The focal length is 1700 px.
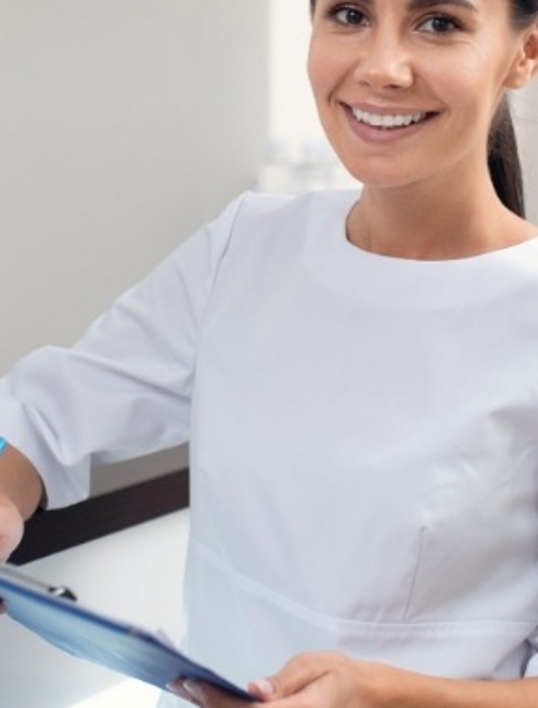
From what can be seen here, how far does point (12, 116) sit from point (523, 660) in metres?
2.15

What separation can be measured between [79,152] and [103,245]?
7.0 inches

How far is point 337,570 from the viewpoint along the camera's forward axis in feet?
4.02

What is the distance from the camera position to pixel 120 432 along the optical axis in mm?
1481

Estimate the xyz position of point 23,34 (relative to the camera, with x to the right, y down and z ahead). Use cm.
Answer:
(-46, -59, 315)

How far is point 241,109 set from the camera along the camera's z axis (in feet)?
9.44

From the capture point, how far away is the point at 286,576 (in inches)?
49.5

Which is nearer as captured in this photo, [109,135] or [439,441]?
[439,441]

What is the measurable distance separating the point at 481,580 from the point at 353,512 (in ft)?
0.33

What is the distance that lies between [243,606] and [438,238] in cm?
31

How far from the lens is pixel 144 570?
1.94 m

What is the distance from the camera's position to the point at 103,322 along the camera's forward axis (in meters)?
1.48

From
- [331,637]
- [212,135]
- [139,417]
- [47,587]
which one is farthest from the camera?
[212,135]

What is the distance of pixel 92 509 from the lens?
176 centimetres

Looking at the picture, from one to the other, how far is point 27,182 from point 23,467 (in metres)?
1.81

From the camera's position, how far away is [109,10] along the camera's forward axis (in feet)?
9.87

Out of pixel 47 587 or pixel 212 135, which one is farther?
pixel 212 135

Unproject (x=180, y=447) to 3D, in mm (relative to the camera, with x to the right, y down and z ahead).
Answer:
(-112, 117, 2156)

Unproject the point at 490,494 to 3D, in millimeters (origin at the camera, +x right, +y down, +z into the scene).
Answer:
(154, 97, 1195)

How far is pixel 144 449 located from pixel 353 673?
509 millimetres

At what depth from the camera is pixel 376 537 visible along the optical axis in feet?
3.97

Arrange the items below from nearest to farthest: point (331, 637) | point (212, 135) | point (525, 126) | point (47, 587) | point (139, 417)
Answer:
point (47, 587) < point (331, 637) < point (139, 417) < point (212, 135) < point (525, 126)

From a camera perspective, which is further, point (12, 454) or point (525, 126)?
point (525, 126)
